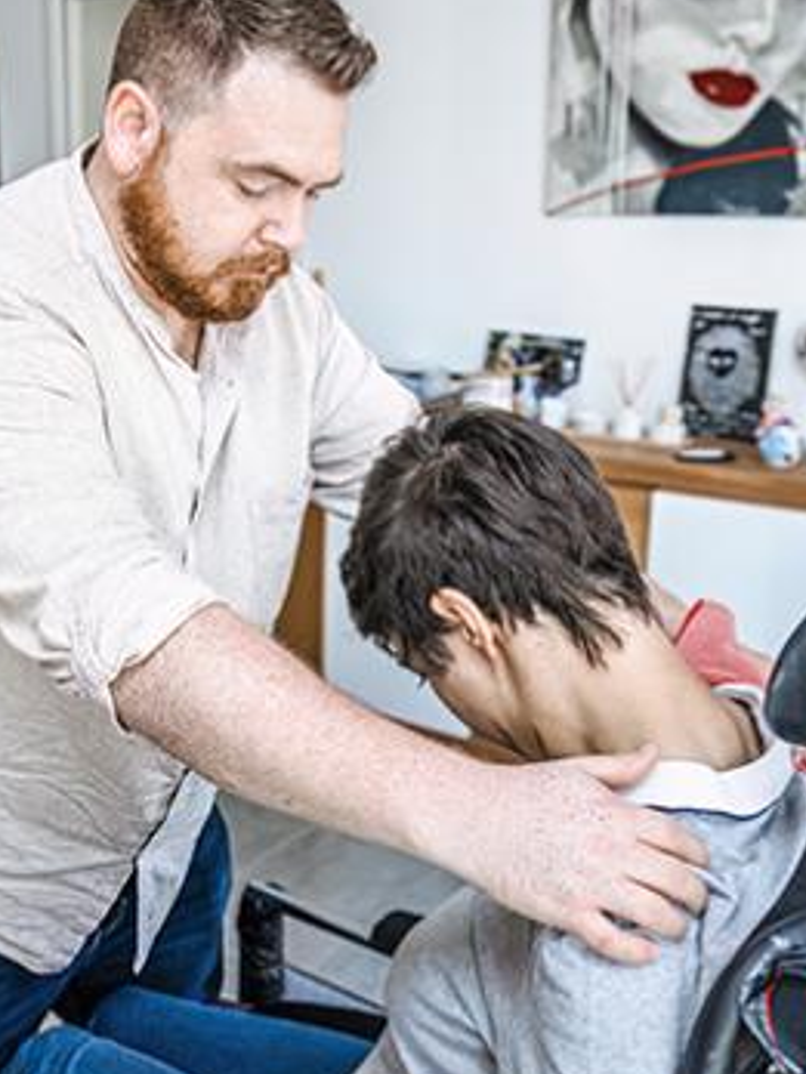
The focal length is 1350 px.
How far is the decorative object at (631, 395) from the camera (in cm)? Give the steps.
Opposite edges: (636, 360), (624, 440)
Physical size ≈ 21.6 cm
Size in pixels = √((636 - 624)² + (440 - 360)²) = 81 px
Depth = focal length · physical size / size in pixels = 1350 · 21.6 / 81 = 360.0 cm
